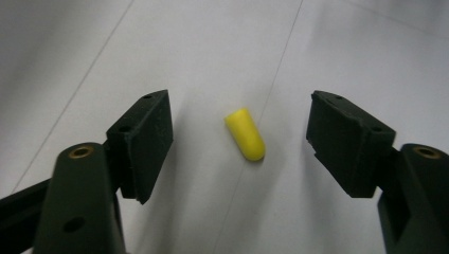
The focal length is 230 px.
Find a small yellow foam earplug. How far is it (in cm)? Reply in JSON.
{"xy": [245, 133], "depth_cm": 10.5}
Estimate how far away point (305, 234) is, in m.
0.10
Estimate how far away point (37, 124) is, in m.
0.11
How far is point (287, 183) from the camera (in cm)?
11.1
